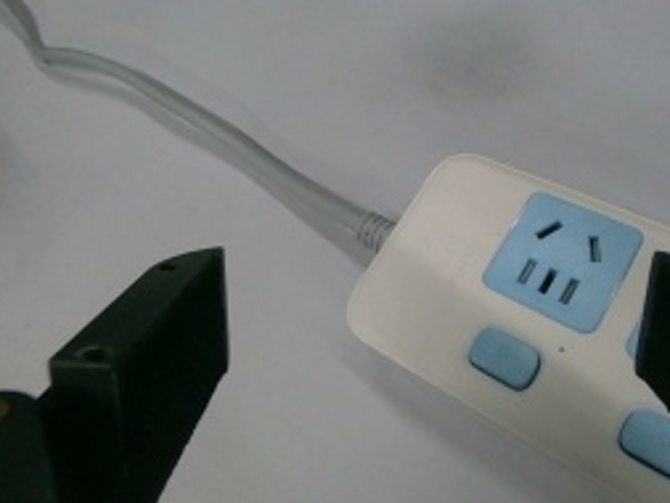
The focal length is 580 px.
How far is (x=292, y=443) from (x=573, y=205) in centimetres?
11.7

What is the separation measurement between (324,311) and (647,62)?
0.493 ft

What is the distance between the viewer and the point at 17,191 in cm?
30.1

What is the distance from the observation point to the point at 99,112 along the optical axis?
0.306 meters

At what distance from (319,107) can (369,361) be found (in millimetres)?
117

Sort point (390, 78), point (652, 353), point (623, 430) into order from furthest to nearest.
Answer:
1. point (390, 78)
2. point (623, 430)
3. point (652, 353)

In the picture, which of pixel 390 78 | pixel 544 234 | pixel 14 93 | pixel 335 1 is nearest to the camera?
pixel 544 234

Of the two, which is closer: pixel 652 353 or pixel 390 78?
pixel 652 353

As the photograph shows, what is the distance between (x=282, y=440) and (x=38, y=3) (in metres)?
0.336

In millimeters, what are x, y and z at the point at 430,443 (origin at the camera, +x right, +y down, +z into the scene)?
(30, 59, 176)

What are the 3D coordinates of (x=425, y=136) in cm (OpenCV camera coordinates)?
(3.6, -4.6, 22.5)

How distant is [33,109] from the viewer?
32.7 cm

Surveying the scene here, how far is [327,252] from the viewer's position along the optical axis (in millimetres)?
219

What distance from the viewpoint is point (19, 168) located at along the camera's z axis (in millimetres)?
309

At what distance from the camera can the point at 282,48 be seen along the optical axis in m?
0.278

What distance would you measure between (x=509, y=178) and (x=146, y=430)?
0.438 ft

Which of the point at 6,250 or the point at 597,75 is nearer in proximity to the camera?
the point at 597,75

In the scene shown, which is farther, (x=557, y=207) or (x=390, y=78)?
(x=390, y=78)

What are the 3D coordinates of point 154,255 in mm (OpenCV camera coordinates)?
(-76, 2, 250)

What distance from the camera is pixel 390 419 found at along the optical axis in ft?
0.603

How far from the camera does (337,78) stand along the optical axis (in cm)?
25.6

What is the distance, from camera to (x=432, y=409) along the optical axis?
0.180 m

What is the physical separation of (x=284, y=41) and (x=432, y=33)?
0.075m
